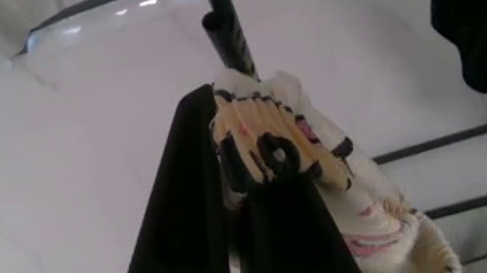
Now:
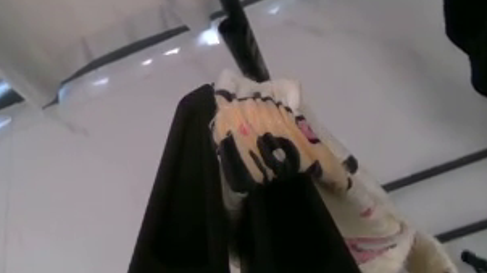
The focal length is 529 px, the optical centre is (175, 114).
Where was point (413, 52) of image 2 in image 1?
[401, 21]
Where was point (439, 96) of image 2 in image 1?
[424, 70]
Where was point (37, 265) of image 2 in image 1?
[4, 225]
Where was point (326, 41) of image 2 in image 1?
[312, 3]
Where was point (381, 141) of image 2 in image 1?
[361, 114]
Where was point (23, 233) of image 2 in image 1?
out of view
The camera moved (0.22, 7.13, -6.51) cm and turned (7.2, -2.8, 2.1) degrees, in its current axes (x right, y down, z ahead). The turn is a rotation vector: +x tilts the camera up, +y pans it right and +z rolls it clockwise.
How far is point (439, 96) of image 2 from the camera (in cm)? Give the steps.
In image 1: (424, 70)
Lens distortion: small
Without the rotation = (424, 70) rotated by (-7.2, 2.8, -2.1) degrees = (455, 127)
Parallax in y = 127 - 96 = 31 px
Pixels from centre = 127 - 114 = 13 px
Depth = (focal length * move down - pixels from centre * move ahead) / parallax = (529 * 7.13 - 13 * (-6.51)) / 31 = (3771.77 - (-84.63)) / 31 = 3856.4 / 31 = 124.4 cm
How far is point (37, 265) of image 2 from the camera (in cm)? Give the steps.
In image 1: (4, 225)
Lens distortion: small
Without the rotation = (4, 225) rotated by (-7.2, 2.8, -2.1) degrees = (32, 300)
Parallax in y = 300 - 265 = 35 px
Pixels from centre = 300 - 114 = 186 px
Depth = (focal length * move down - pixels from centre * move ahead) / parallax = (529 * 7.13 - 186 * (-6.51)) / 35 = (3771.77 - (-1210.86)) / 35 = 4982.63 / 35 = 142.4 cm
